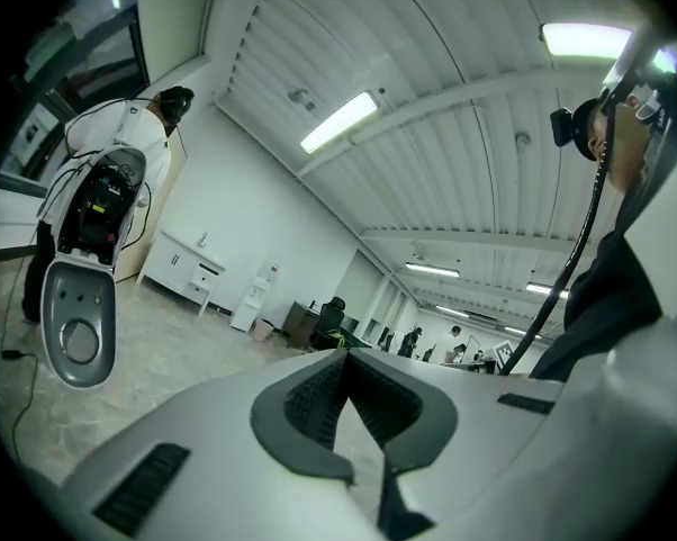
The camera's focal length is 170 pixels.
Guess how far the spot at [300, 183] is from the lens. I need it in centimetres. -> 311.1 cm
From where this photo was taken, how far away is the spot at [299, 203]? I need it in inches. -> 125.1 in
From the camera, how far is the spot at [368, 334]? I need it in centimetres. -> 517.6 cm
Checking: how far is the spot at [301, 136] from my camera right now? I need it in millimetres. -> 2172 mm
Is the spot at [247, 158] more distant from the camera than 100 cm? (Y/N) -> Y
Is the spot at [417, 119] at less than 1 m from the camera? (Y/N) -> N
